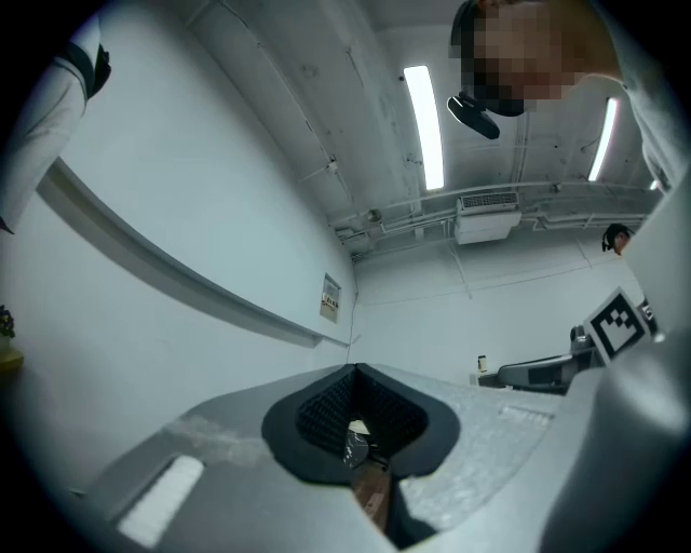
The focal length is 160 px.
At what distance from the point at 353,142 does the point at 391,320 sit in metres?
2.427

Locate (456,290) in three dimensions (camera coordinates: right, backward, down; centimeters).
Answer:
(155.1, -214.5, 13.2)

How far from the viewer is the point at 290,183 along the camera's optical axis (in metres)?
1.594

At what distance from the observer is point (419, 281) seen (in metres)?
2.447

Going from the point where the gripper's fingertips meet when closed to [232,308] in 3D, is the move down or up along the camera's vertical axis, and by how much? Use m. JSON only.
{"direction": "down", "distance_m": 0.143}

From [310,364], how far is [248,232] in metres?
1.467

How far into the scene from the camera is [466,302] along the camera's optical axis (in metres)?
1.992

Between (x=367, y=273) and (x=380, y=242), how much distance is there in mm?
674

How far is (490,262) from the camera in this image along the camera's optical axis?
2.079 metres

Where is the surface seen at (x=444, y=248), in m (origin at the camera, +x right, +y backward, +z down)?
(1.604, -2.534, -0.551)

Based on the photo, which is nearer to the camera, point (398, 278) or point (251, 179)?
point (251, 179)

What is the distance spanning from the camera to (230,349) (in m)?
0.925

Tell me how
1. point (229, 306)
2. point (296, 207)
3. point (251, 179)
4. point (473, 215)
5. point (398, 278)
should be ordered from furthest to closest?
point (398, 278) > point (473, 215) > point (296, 207) > point (251, 179) > point (229, 306)

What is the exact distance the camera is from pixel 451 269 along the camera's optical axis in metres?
2.316

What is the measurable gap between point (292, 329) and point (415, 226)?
2.278 metres

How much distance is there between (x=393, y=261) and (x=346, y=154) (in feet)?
6.037

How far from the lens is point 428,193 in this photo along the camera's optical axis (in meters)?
2.035

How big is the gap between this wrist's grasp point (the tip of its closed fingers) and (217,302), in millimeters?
1204

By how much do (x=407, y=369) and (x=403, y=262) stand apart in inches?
66.74

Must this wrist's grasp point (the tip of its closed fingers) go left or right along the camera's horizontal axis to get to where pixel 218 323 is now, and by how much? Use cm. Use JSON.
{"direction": "left", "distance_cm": 88.6}

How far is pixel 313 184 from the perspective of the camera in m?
1.902

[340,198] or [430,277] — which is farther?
[430,277]

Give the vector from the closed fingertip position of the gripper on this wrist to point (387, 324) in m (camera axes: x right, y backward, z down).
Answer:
(0.529, -2.208, 0.590)

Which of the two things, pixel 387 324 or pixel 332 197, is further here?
pixel 387 324

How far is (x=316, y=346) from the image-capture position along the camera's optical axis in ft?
5.830

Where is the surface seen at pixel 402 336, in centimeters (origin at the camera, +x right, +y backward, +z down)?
(72.0, -214.9, 77.7)

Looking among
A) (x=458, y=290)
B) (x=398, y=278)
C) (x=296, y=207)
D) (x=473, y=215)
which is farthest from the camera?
(x=398, y=278)
